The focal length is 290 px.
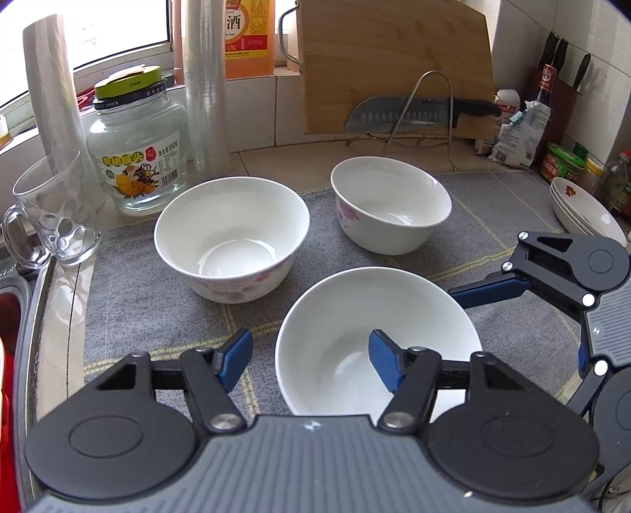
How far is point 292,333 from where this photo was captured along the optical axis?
14.9 cm

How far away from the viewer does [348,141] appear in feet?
1.38

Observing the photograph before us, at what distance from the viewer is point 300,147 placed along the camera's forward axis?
406 mm

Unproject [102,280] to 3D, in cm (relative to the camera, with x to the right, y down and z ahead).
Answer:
(-18.6, 1.4, 21.4)

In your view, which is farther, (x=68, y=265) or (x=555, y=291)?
(x=68, y=265)

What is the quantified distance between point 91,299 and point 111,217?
0.12 metres

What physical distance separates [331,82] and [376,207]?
6.13 inches

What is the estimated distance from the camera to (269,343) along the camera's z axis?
19.2 centimetres

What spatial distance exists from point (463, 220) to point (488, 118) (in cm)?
23.5

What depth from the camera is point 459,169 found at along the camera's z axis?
411 mm

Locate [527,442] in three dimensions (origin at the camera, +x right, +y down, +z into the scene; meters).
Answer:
(0.042, 0.035, 0.038)

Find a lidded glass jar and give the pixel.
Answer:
(138, 150)

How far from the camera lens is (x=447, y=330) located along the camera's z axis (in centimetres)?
15.5

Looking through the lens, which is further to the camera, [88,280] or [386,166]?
[386,166]

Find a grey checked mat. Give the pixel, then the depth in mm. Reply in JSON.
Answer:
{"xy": [142, 292], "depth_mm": 210}

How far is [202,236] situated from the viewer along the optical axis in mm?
228

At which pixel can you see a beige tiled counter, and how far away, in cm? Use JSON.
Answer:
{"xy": [272, 158], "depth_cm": 37.7}

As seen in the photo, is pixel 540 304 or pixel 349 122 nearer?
pixel 540 304

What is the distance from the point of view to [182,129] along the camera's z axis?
0.885 ft
